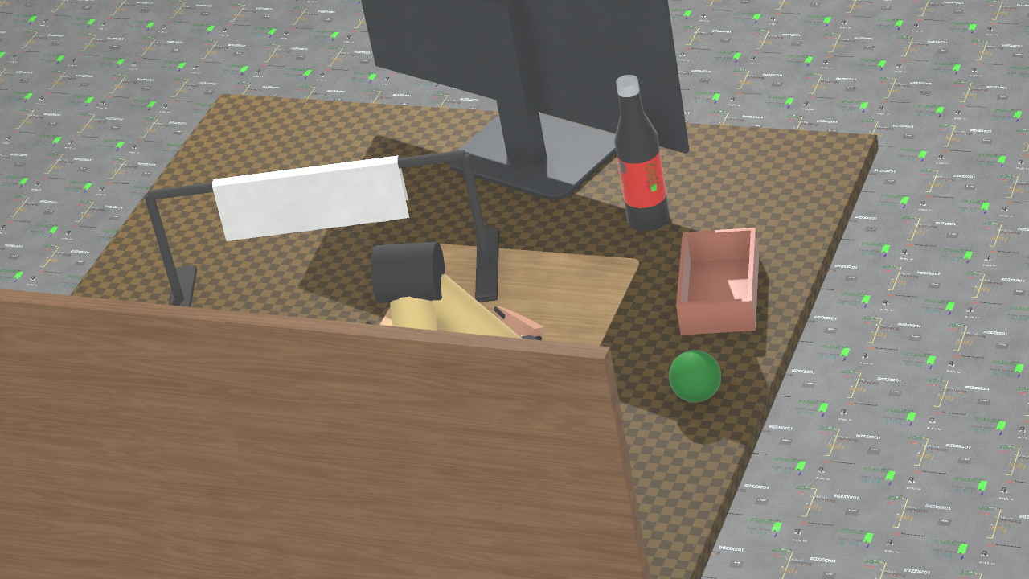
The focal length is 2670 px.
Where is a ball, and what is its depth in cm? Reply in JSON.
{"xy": [694, 375], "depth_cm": 336.7}
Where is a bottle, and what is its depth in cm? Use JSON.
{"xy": [639, 161], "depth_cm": 365.7}
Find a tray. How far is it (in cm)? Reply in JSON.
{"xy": [718, 281], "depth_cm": 360.3}
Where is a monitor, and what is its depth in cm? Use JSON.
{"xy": [539, 75], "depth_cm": 381.1}
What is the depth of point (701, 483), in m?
3.285
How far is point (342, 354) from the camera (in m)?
2.888
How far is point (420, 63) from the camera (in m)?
3.960
